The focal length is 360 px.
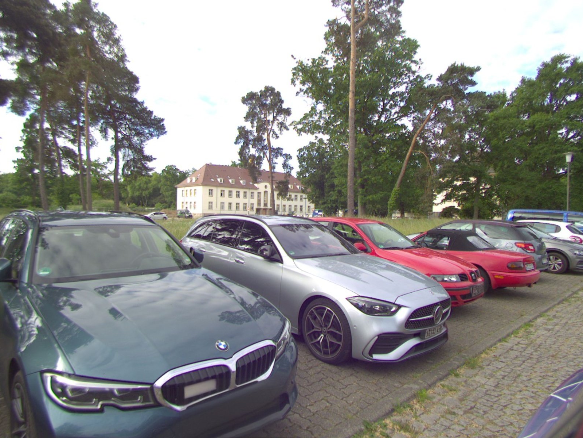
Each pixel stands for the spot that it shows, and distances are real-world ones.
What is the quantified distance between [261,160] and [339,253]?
5700cm

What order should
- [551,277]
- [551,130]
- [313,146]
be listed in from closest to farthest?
[551,277]
[551,130]
[313,146]

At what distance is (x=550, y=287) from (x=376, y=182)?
44.4m

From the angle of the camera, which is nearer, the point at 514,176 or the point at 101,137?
the point at 101,137

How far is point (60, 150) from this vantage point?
44428 millimetres

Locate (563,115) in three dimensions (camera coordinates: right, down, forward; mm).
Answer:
(40382, -14828, 56186)

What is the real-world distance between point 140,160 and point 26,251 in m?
46.4

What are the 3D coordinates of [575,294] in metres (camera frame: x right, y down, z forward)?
(5.89, 1.51, 7.90)

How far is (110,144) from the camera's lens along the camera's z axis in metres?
40.0

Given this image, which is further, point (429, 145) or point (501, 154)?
point (501, 154)

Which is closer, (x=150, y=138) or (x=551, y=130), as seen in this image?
(x=150, y=138)

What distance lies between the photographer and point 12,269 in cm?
263

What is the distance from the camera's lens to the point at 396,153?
55.1 metres

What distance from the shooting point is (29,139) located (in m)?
42.5

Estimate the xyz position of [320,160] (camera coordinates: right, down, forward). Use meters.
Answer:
(6.05, -12.12, 77.42)

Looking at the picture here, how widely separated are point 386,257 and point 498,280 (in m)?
3.29

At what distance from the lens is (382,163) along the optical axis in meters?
51.4

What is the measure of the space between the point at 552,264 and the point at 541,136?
65.2 m

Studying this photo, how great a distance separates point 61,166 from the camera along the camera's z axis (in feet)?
141

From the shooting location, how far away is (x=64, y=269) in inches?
144

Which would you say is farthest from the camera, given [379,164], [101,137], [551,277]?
[379,164]

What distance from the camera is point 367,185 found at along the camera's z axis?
48.9m

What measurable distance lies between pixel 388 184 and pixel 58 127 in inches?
1727
